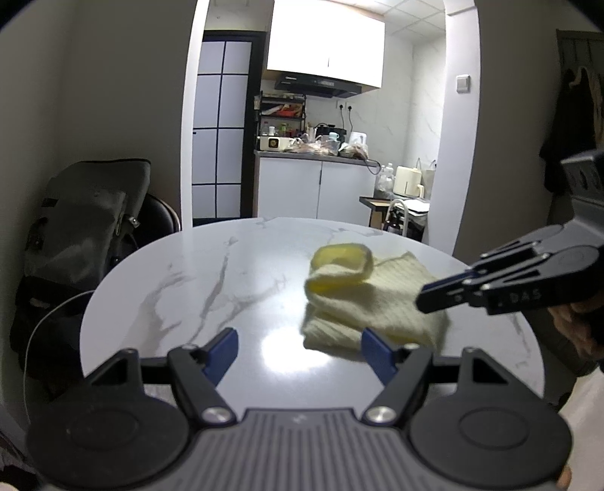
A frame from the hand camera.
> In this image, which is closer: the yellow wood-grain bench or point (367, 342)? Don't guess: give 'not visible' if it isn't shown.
not visible
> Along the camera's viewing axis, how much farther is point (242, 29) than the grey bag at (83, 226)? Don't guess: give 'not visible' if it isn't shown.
131 centimetres.
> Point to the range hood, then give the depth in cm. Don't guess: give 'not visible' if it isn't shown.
(316, 84), 195 centimetres
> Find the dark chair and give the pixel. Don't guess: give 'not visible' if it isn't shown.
(160, 218)
